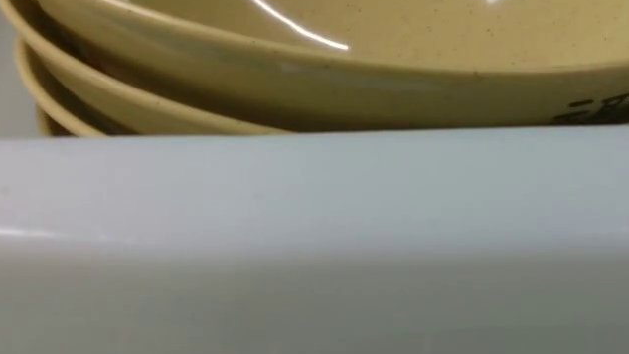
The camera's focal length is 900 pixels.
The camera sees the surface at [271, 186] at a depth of 14.3 cm.
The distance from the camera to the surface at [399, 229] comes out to 13.3 cm.
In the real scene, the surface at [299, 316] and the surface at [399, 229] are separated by 2.1 cm, point to point.
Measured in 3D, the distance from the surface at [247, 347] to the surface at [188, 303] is 1.6 cm.
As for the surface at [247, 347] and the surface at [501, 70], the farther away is the surface at [501, 70].
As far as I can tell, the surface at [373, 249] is 13.2 cm from the camera.
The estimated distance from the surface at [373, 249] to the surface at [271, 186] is 2.1 cm.
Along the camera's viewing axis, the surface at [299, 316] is 13.9 cm out.
